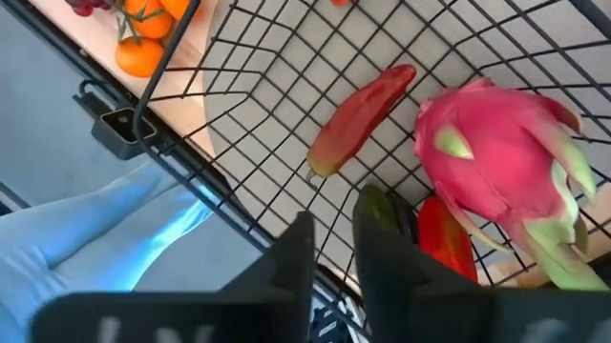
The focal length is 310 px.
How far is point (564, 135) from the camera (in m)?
0.17
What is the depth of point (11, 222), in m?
0.53
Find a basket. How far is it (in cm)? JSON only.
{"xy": [298, 50], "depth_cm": 28.6}
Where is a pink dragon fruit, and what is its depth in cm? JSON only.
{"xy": [499, 153], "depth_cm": 17.7}
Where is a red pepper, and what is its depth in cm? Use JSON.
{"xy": [359, 114], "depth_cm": 26.6}
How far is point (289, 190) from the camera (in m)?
0.34
